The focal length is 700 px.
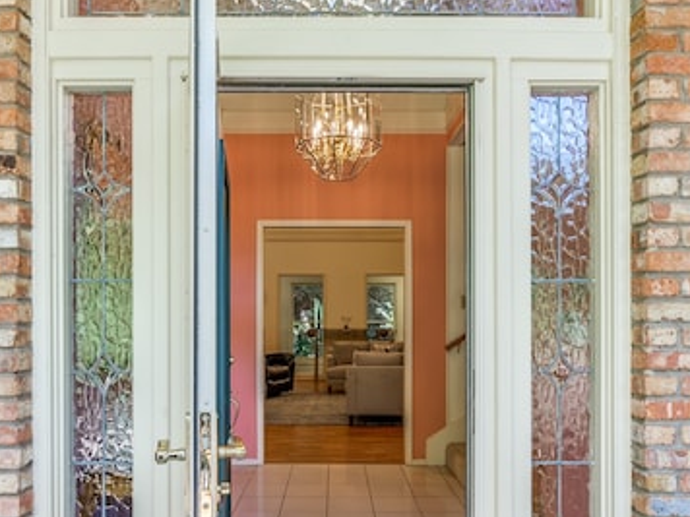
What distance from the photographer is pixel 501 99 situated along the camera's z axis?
2128 mm

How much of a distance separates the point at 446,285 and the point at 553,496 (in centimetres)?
397

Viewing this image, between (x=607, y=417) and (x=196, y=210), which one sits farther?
(x=607, y=417)

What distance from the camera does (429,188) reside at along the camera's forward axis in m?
6.17

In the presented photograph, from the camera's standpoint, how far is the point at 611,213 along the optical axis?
211 centimetres

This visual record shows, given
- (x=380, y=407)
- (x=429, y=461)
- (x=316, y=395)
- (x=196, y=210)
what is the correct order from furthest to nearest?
(x=316, y=395), (x=380, y=407), (x=429, y=461), (x=196, y=210)

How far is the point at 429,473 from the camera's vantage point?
5577mm

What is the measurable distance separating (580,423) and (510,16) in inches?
49.9

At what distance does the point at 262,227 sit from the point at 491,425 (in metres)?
4.23

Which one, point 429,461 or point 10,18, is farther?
point 429,461

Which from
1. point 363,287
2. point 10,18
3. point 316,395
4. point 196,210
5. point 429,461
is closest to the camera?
point 196,210

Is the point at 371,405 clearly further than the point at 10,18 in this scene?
Yes

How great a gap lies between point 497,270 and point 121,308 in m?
1.15

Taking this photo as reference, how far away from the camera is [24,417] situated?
1962mm

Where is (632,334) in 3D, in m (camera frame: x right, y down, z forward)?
(0.84, 0.22, 2.07)

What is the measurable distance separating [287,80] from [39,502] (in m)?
1.47

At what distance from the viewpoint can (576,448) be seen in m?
2.15

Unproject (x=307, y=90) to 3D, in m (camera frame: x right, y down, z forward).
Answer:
(-0.12, -0.53, 2.20)

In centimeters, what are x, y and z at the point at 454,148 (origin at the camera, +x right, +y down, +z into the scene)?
(93, -94, 601)

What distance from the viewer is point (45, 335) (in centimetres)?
203

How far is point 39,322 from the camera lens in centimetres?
203

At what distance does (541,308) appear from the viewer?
2.17 metres

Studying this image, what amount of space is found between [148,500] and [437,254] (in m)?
4.38
